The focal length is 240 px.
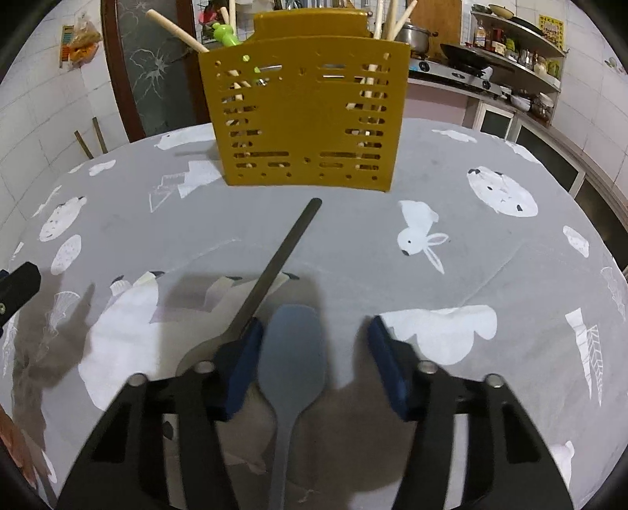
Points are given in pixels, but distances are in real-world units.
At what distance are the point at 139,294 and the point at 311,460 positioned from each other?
149 millimetres

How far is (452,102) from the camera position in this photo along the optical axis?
0.857 meters

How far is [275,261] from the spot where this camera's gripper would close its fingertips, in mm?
48

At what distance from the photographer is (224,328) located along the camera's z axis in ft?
0.404

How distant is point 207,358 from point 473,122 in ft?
4.530

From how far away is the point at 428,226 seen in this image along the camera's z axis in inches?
6.73

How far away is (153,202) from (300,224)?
0.157 meters

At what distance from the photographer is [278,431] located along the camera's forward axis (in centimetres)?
9.0

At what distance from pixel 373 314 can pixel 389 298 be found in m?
0.015

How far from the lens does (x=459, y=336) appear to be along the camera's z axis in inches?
4.62

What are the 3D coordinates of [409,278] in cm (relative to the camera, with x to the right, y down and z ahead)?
(5.9, 1.3, 14.3)

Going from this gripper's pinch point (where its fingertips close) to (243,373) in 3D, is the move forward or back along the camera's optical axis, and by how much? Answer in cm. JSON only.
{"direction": "back", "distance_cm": 4.5}

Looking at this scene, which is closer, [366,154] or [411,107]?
[366,154]

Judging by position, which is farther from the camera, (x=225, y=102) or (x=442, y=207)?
(x=442, y=207)

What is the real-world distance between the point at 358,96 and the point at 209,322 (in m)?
0.176

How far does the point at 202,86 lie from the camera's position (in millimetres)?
1048

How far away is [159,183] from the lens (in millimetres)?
221

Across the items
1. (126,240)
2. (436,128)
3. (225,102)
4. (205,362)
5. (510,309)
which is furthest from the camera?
(436,128)

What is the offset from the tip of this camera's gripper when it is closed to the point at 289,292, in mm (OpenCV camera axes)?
(-16, -16, 8)

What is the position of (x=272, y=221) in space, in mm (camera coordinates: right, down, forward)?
(-32, -27, 176)

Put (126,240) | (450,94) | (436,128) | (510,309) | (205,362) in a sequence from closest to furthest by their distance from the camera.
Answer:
(205,362)
(510,309)
(126,240)
(436,128)
(450,94)

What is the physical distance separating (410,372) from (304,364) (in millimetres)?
52

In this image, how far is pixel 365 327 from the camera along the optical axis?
124 millimetres

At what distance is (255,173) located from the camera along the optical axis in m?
0.198

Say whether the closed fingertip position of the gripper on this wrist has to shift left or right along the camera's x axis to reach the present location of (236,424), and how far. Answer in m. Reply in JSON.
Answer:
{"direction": "left", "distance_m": 0.039}

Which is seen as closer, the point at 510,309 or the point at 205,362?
the point at 205,362

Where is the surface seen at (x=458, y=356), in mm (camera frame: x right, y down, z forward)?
(80, 56, 110)
